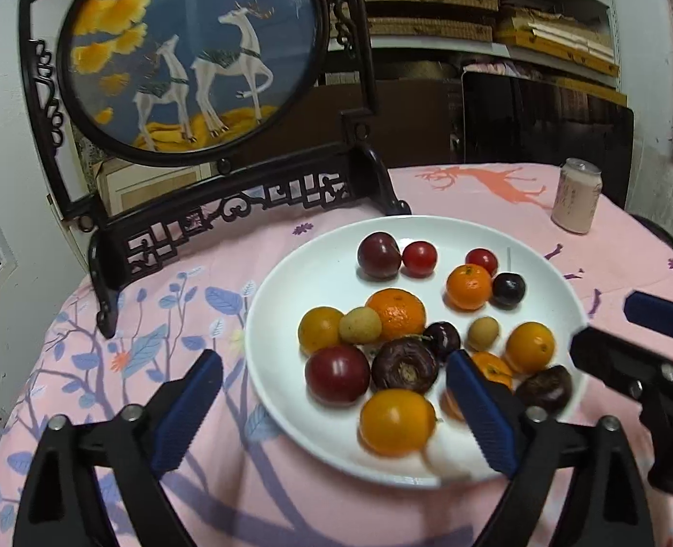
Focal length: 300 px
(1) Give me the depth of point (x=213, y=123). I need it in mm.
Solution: roughly 268 mm
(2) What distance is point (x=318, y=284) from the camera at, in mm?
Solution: roughly 264 mm
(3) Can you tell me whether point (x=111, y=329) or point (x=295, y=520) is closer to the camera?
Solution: point (x=295, y=520)
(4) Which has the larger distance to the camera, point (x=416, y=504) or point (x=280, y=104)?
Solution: point (x=280, y=104)
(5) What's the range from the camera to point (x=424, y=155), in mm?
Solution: roughly 1000 mm
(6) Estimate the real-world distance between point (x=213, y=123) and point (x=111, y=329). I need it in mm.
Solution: roughly 245 mm
